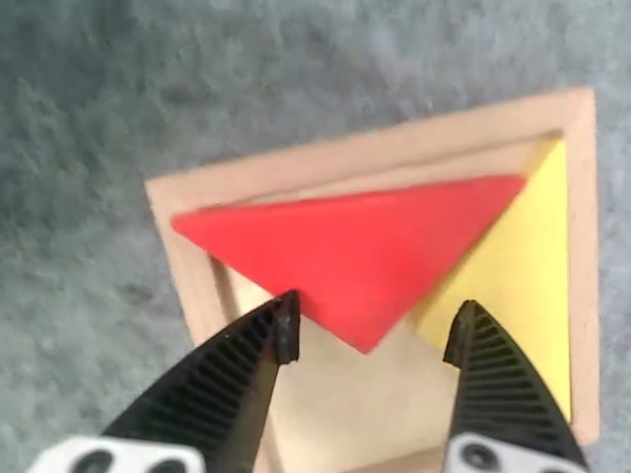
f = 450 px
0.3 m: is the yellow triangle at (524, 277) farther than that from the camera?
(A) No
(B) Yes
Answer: A
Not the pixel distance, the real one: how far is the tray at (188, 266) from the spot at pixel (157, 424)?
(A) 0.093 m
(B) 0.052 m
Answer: B
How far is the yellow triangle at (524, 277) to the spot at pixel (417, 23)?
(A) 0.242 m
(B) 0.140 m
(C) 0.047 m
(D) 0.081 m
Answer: D
